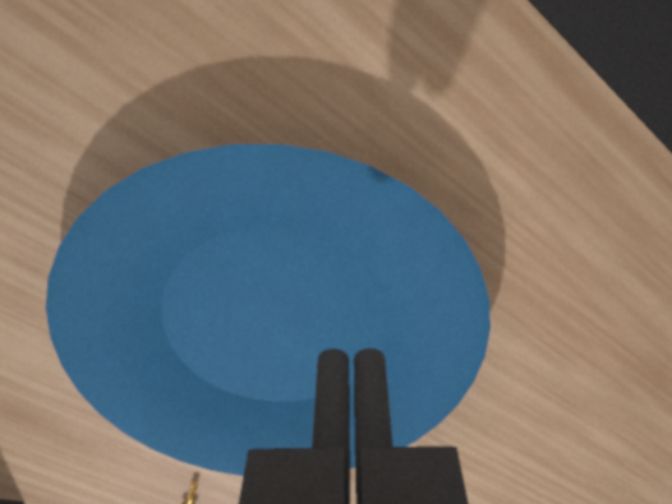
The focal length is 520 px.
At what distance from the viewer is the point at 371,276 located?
0.577 ft

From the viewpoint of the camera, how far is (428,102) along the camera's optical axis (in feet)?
0.48

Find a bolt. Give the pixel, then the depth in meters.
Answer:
(189,502), 0.243 meters

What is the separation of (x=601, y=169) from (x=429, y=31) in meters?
0.07

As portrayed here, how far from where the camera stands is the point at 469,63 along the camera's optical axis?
14.2cm

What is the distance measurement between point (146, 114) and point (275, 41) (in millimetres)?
43

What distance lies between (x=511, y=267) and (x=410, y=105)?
0.229ft

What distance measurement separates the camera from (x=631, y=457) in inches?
9.45

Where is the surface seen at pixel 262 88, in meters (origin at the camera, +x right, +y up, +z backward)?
(-0.020, 0.046, -0.145)

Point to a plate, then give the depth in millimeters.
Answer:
(254, 297), 180 millimeters

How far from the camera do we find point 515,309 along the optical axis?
190mm

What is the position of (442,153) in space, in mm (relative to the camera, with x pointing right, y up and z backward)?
(33, 30, -156)

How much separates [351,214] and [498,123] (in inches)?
2.02

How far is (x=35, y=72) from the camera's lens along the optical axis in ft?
0.47

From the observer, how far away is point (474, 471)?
0.24 metres

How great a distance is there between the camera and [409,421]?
201mm
